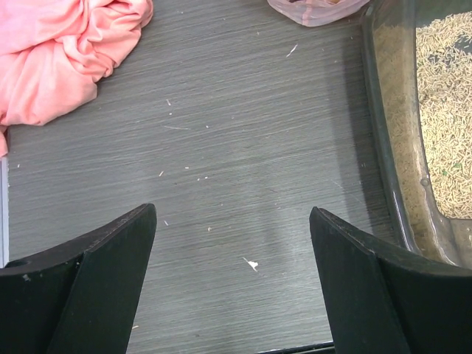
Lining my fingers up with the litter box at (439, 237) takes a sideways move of nineteen centimetres right.
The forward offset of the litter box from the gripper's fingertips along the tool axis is four centimetres.
